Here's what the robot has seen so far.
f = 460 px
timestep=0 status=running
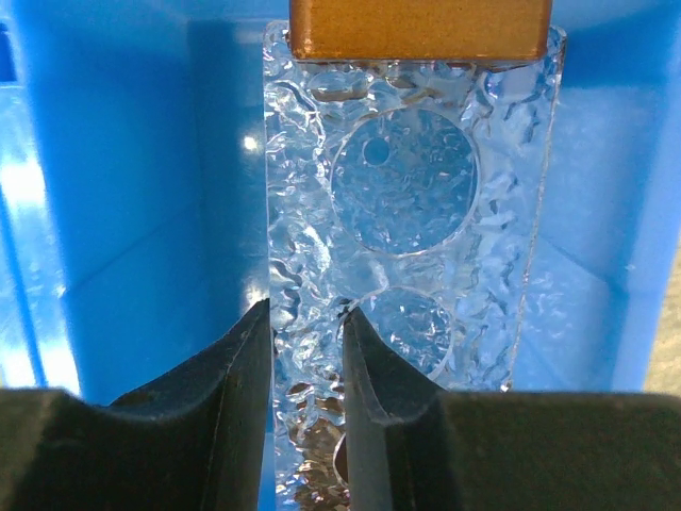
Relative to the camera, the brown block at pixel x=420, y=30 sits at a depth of 10.5 cm.
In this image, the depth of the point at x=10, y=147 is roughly 9.4 cm.
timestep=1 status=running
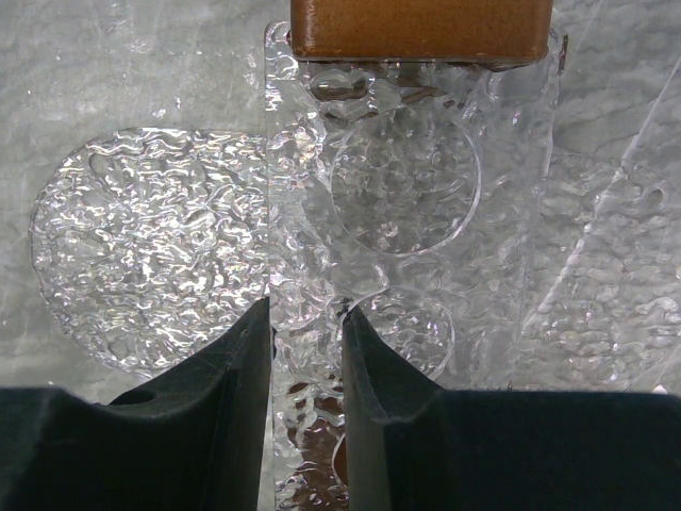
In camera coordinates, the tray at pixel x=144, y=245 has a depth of 19.6 cm.
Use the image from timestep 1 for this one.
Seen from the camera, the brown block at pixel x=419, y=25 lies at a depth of 10.3 cm.
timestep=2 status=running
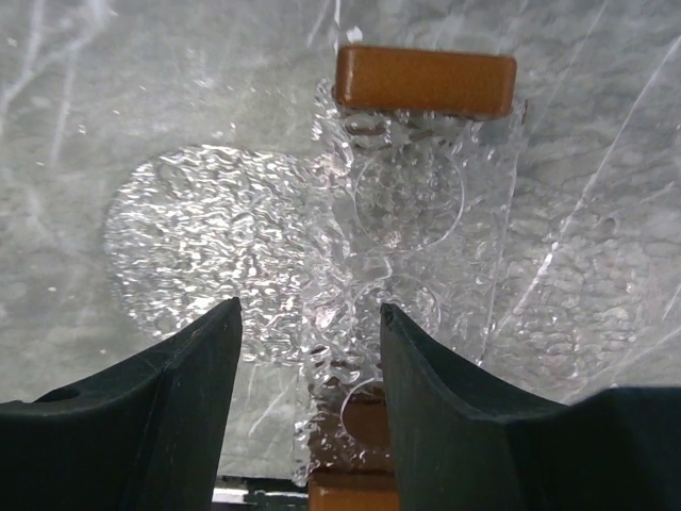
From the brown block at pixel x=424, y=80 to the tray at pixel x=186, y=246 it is 15.3 cm.
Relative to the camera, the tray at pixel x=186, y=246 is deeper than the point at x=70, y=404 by 17.6 cm.
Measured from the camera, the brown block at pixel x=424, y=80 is 15.0 cm away.
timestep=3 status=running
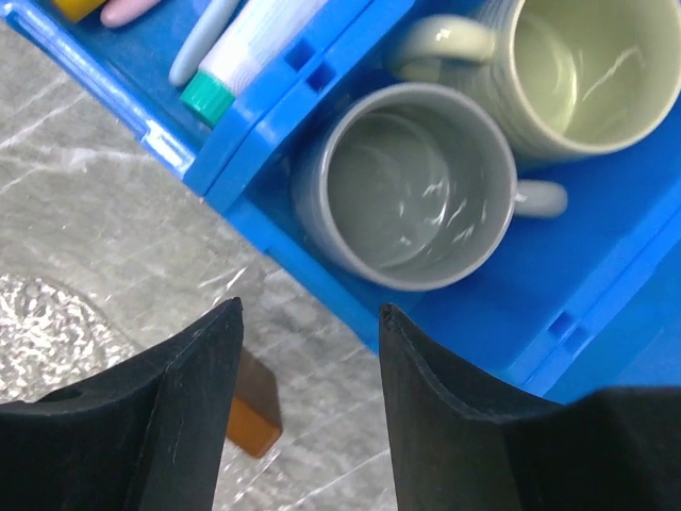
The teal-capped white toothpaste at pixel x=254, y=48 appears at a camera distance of 23.6 cm.
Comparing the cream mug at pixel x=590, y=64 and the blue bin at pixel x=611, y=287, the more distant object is the cream mug.
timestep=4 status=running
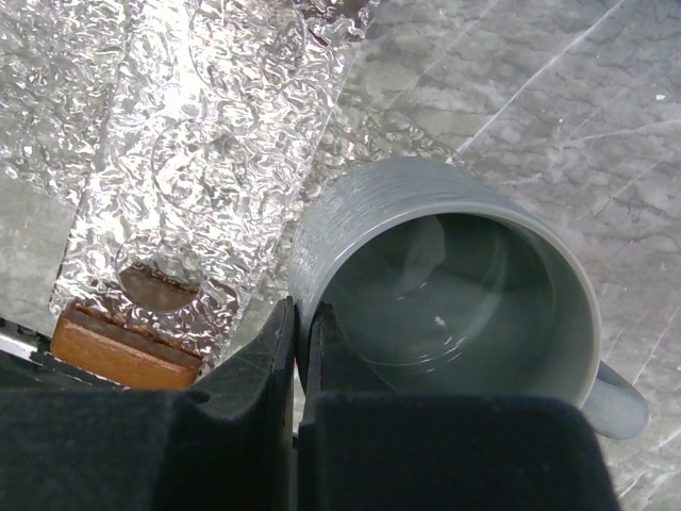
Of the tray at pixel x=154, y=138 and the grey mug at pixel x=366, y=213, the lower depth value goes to the grey mug.
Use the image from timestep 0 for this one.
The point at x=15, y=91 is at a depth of 9.1 cm.
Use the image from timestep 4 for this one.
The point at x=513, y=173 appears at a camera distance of 23.9 cm.
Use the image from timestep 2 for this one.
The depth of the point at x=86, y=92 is 22.1 cm.
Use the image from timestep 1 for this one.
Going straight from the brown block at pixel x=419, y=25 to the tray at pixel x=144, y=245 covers 14.6 cm.
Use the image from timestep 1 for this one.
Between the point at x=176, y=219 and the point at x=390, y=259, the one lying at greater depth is the point at x=176, y=219.
